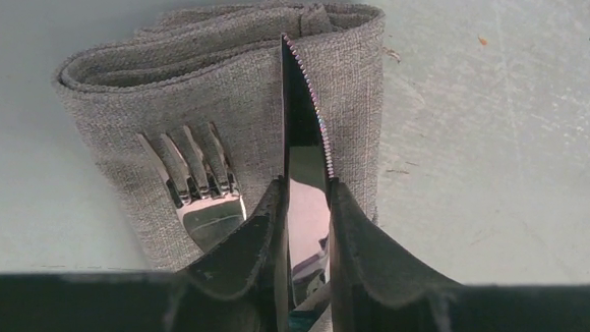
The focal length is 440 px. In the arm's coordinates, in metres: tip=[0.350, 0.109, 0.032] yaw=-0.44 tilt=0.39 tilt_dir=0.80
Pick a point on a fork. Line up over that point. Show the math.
Fork: pixel (208, 201)
Going straight down, the gripper lands at: (310, 193)
Error right in the picture ~ -0.034 m
Error up in the picture ~ 0.001 m
Picture right, in the arm's axes = (cos(yaw), sin(yaw)) = (cos(-0.44), sin(-0.44)) = (0.905, -0.426)
Picture up, in the arm's axes = (-sin(yaw), cos(yaw)) = (0.426, 0.905)
Move = error right * picture right + error up * picture up = -0.034 * (0.905, -0.426) + 0.001 * (0.426, 0.905) = (-0.030, 0.015) m
New position = tip + move = (0.350, 0.109) + (-0.030, 0.015) = (0.320, 0.124) m
Length of the move = sqrt((-0.030)**2 + 0.015**2) = 0.034 m
Already lined up (within 0.02 m)? 0.034 >= 0.02, so no
